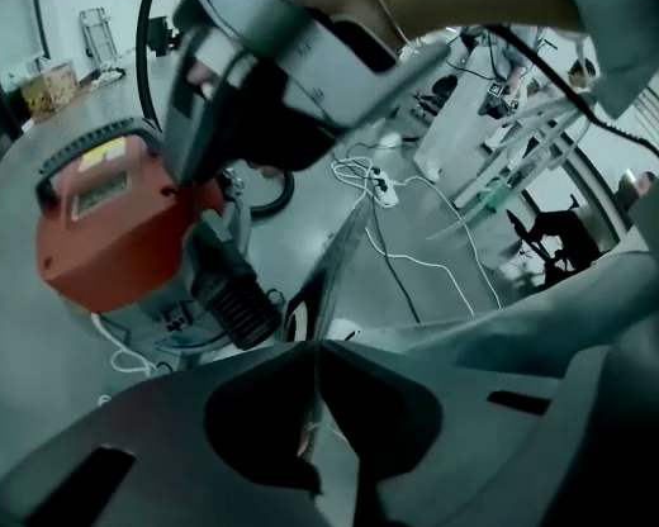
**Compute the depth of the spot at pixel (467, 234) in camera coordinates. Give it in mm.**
1041 millimetres

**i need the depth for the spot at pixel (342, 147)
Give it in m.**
1.036 metres

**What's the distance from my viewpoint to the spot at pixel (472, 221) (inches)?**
44.3 inches

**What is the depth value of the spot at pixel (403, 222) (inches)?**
35.4 inches

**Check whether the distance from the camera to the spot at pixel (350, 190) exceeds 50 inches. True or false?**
false

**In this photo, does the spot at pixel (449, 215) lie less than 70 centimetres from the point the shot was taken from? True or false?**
false

